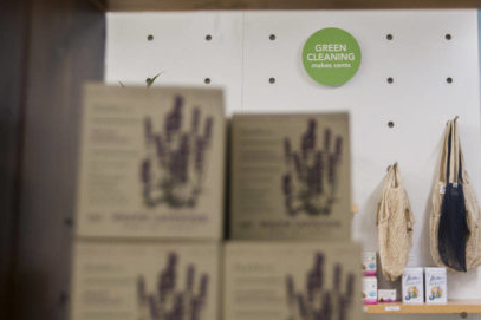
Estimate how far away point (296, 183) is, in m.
0.829
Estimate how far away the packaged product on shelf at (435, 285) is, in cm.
454.3
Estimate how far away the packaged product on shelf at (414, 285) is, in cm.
455.9
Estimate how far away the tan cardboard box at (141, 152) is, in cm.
74.7
